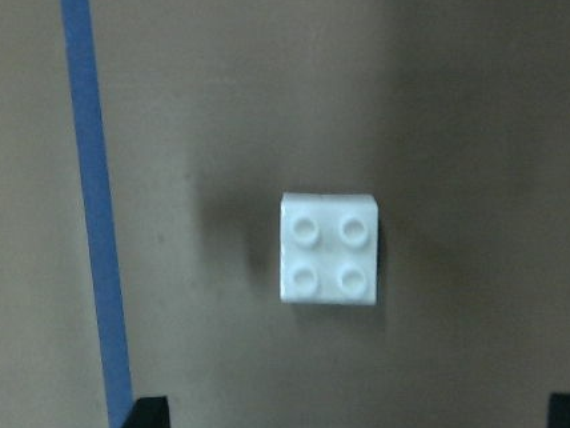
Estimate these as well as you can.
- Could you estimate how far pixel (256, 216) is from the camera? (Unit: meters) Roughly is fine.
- Somewhere near 0.20 m.
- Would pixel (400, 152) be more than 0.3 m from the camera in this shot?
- no
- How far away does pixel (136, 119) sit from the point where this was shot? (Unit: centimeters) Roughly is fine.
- 20 cm, roughly.
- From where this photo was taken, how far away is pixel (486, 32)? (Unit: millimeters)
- Roughly 184 mm from the viewpoint.
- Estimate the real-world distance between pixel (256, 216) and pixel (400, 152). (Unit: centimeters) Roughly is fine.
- Around 5 cm, point to point.
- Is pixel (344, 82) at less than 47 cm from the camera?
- yes
